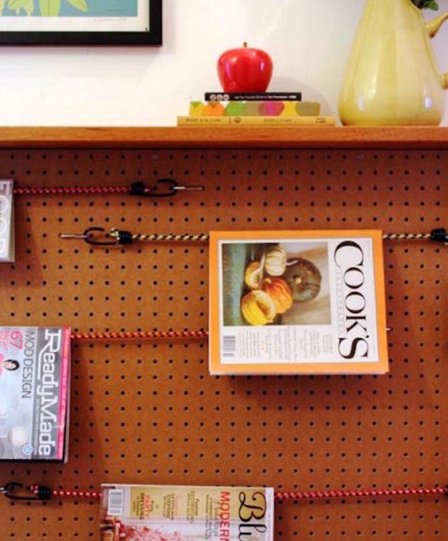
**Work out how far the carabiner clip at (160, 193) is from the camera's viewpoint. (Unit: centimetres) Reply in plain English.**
The camera is separated from the carabiner clip at (160, 193) by 153.2 centimetres.

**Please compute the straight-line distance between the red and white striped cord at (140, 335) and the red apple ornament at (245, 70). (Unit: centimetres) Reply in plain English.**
Measured point to point, the red and white striped cord at (140, 335) and the red apple ornament at (245, 70) are 43.9 centimetres apart.

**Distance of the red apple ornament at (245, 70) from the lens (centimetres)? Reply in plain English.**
The red apple ornament at (245, 70) has a depth from the camera of 146.6 centimetres.

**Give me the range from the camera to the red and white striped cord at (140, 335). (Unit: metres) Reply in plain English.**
In this image, the depth of the red and white striped cord at (140, 335) is roughly 1.530 metres.

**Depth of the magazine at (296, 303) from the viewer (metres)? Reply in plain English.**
From where the picture was taken, the magazine at (296, 303) is about 1.517 metres away.

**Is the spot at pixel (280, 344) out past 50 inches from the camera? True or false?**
True

